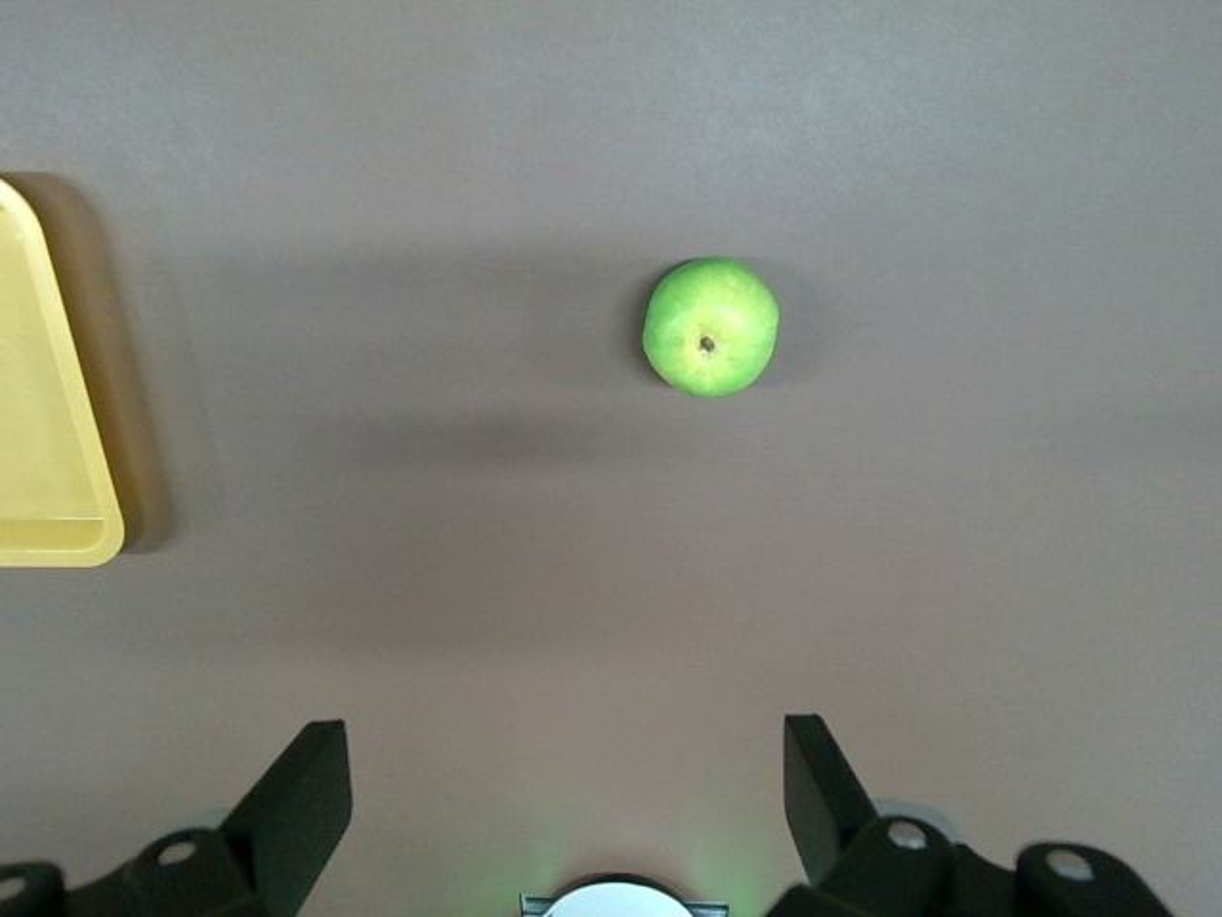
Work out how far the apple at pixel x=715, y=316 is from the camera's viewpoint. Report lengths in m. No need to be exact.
approximately 0.41m
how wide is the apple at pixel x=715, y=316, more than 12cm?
no
